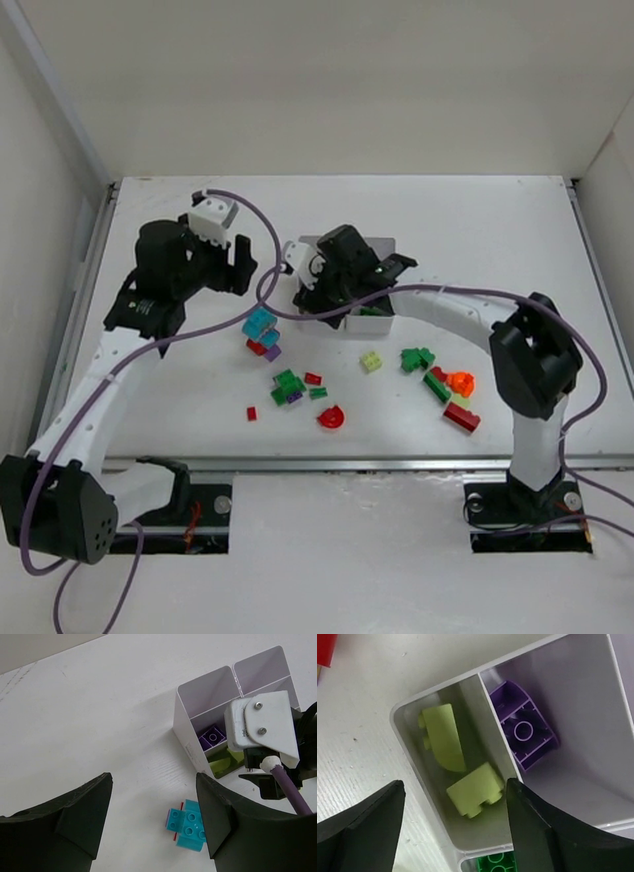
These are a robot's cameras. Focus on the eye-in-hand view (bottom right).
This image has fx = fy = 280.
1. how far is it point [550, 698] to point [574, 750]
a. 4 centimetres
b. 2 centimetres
a
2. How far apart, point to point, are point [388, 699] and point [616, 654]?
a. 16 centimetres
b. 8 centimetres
a
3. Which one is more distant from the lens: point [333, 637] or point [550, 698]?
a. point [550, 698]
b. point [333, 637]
a
